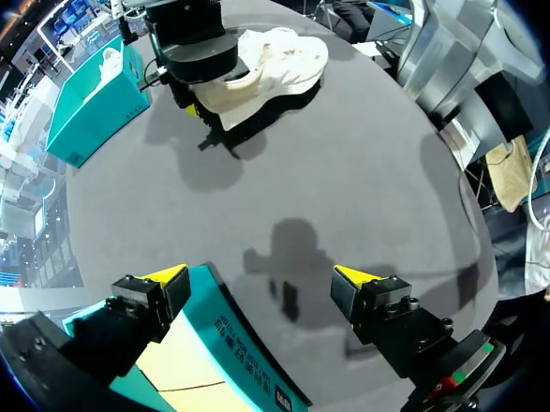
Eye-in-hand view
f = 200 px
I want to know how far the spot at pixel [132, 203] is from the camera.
33.0 centimetres
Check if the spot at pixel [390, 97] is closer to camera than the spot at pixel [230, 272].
no
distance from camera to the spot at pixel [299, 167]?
34.1 centimetres
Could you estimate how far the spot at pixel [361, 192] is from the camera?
33.0 centimetres
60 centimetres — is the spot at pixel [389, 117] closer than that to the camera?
yes
